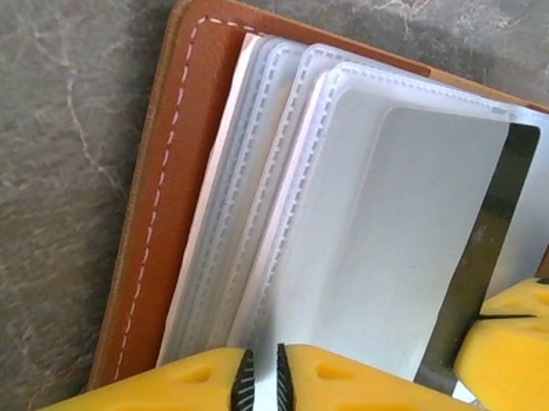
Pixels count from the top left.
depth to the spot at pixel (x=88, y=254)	8.0 centimeters
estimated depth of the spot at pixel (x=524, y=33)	14.2 centimeters
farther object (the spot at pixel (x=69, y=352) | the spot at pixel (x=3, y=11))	the spot at pixel (x=69, y=352)
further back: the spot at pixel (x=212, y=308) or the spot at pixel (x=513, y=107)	the spot at pixel (x=513, y=107)
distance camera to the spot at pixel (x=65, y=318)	8.2 centimeters
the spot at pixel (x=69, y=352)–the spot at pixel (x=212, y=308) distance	2.3 centimeters
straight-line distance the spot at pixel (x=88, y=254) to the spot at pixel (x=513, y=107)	8.8 centimeters
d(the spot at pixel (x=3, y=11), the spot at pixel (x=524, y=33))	13.0 centimeters
